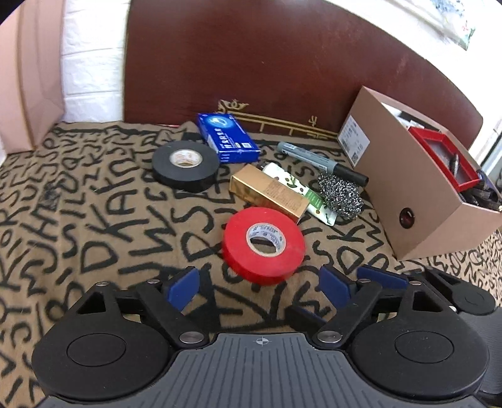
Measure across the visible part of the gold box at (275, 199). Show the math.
Actual size ≈ 8.2 cm
Opposite edges: (233, 174), (302, 215)
Size in the image = √((302 - 233)² + (215 - 174)²) = 80 px
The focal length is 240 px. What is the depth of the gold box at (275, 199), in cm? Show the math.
Distance from the camera = focal length · actual size / size in the image = 240 · 8.2 / 80 = 24.6 cm
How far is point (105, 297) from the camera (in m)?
0.07
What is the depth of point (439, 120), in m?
0.40
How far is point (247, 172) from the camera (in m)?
0.25
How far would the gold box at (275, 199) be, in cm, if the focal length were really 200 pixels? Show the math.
Distance from the camera = focal length · actual size / size in the image = 200 · 8.2 / 80 = 20.5 cm
